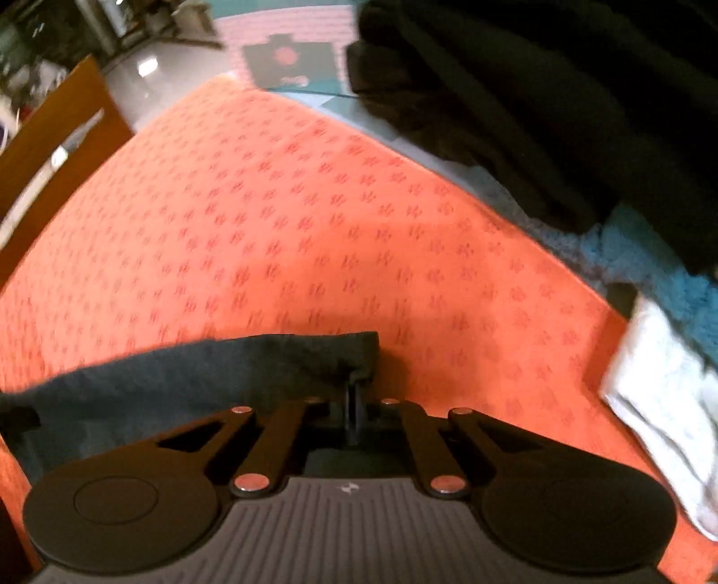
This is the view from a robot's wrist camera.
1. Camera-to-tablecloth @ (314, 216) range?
About 224 millimetres from the camera.
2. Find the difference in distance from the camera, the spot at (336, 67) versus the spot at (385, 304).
About 52 millimetres further away.
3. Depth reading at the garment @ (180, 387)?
Around 169 millimetres.
